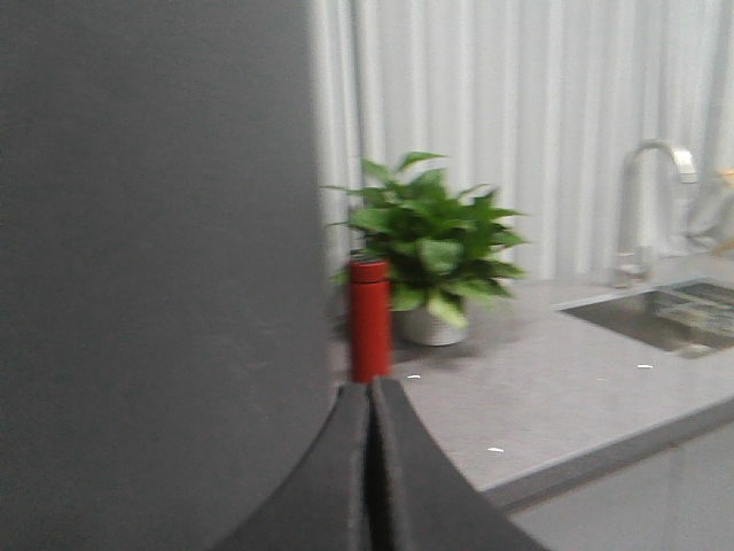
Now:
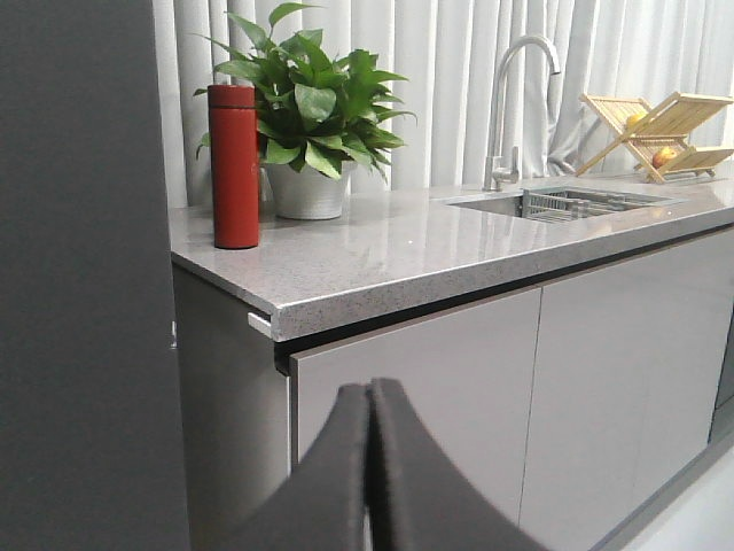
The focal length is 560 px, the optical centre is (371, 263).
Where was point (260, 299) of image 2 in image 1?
hidden
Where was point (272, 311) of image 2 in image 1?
hidden
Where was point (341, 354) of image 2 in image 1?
hidden
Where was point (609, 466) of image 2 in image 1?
out of view
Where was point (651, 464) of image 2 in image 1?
out of view
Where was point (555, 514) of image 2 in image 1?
out of view
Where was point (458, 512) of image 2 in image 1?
on the gripper
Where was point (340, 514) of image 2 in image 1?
on the gripper
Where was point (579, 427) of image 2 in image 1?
out of view
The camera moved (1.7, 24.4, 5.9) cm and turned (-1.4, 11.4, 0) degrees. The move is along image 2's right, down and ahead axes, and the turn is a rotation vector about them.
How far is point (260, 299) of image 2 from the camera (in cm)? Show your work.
In image 1: hidden, so can't triangulate
Estimated depth ≈ 67.5 cm
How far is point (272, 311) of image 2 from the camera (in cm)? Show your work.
In image 1: hidden, so can't triangulate
Estimated depth ≈ 65.5 cm
